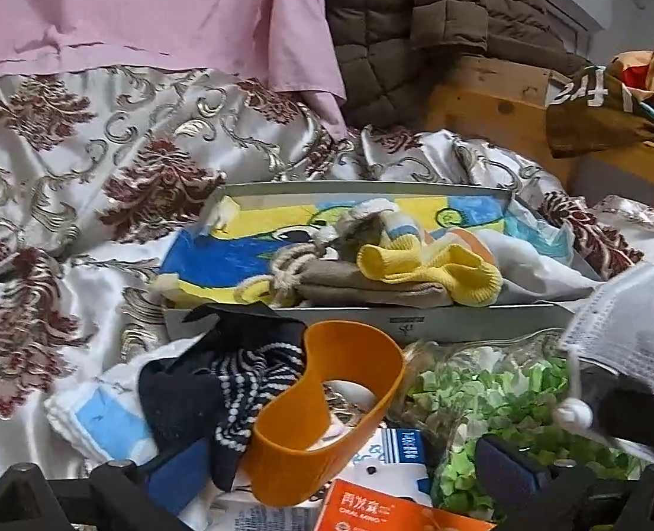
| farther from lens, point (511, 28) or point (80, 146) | point (511, 28) |
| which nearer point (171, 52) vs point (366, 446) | point (366, 446) |
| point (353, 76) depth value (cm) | 76.9 |
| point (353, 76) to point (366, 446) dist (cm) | 72.1 |
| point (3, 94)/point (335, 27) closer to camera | point (3, 94) |
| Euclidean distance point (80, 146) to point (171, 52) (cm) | 41.2 |
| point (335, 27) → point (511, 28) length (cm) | 35.7 |
